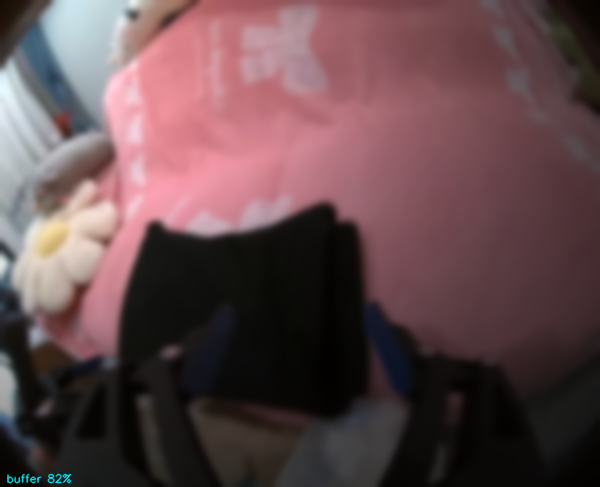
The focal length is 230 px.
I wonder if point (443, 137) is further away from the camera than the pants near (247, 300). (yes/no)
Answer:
yes
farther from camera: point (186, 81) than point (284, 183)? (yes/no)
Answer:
yes
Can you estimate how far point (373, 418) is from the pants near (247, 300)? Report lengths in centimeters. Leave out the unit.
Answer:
14.9
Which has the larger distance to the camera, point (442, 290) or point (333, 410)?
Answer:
point (442, 290)
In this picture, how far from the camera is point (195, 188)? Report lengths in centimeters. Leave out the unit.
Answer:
48.7
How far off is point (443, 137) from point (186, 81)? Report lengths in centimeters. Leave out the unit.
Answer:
65.4
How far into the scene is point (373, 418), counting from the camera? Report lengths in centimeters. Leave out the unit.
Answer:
12.9
